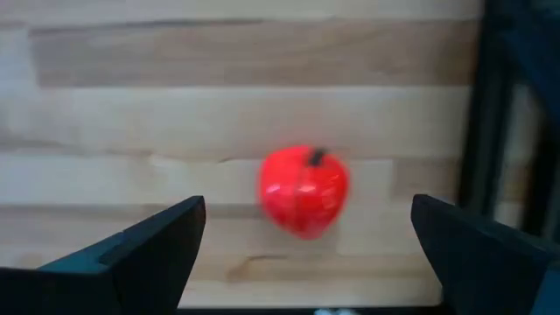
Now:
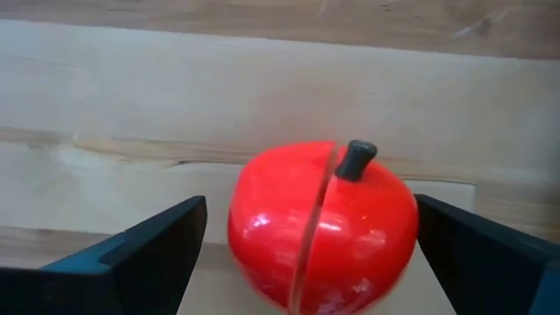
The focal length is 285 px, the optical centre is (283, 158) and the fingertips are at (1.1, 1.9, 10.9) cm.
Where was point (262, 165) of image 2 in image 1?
[270, 161]
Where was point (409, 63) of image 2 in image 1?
[351, 95]
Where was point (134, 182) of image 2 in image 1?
[198, 173]
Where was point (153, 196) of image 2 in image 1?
[210, 180]
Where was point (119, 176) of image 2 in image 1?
[188, 170]
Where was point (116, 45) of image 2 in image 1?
[178, 96]
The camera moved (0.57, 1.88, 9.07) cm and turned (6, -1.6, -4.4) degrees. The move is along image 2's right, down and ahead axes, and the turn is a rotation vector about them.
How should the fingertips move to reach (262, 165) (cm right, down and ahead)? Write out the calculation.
In image 1: (270, 161)
Lens distortion: small
Without the rotation = (270, 161) rotated by (-6, 1.6, 4.4) degrees = (277, 190)
Shift in y = 190 - 165 = 25 px
Pixels from centre = 190 - 158 = 32 px
Depth = (focal length * move down - pixels from centre * move ahead) / shift = (285 * 1.88 - 32 * 9.07) / 25 = (535.8 - 290.24) / 25 = 245.56 / 25 = 9.8 cm
Right of the camera = (x - centre x) * depth / focal length = (262 - 283) * 9.8 / 285 = -0.7 cm
Down from the camera = (y - centre y) * depth / focal length = (165 - 158) * 9.8 / 285 = 0.2 cm
From the fingertips = (right, down, depth) - fingertips = (-0.7, 0.2, 9.8) - (1.1, 1.9, 10.9) = (-1.8, -1.7, -1.1) cm
Between the fingers? no
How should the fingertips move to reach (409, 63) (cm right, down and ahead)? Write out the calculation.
In image 1: (351, 95)
Lens distortion: small
Without the rotation = (351, 95) rotated by (-6, 1.6, 4.4) degrees = (362, 131)
Shift in y = 131 - 63 = 68 px
Pixels from centre = 131 - 158 = -27 px
Depth = (focal length * move down - pixels from centre * move ahead) / shift = (285 * 1.88 - (-27) * 9.07) / 68 = (535.8 - (-244.89)) / 68 = 780.69 / 68 = 11.5 cm
Right of the camera = (x - centre x) * depth / focal length = (409 - 283) * 11.5 / 285 = 5.1 cm
Down from the camera = (y - centre y) * depth / focal length = (63 - 158) * 11.5 / 285 = -3.8 cm
From the fingertips = (right, down, depth) - fingertips = (5.1, -3.8, 11.5) - (1.1, 1.9, 10.9) = (4.0, -5.7, 0.6) cm
Between the fingers? no
